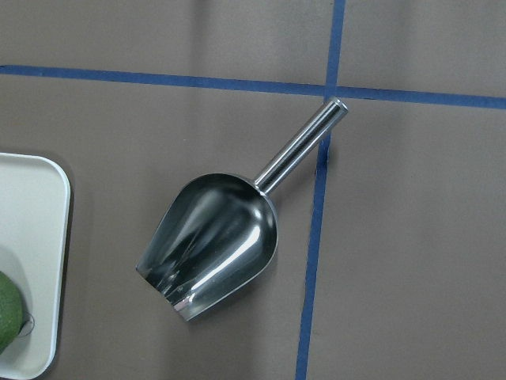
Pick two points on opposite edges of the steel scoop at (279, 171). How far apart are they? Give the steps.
Actual size ≈ 23.3 cm
Edge pixels: (160, 291), (345, 106)
Size in pixels = √((345 − 160)² + (291 − 106)²) = 262 px
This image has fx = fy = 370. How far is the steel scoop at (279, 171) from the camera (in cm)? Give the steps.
Distance = focal length × actual size ÷ size in pixels = 370 × 23.3 ÷ 262 = 32.9 cm
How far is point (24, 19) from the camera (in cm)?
36.9
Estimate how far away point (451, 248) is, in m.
0.33
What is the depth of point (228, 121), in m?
0.35
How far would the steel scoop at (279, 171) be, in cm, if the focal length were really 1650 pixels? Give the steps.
Distance = focal length × actual size ÷ size in pixels = 1650 × 23.3 ÷ 262 = 146.7 cm
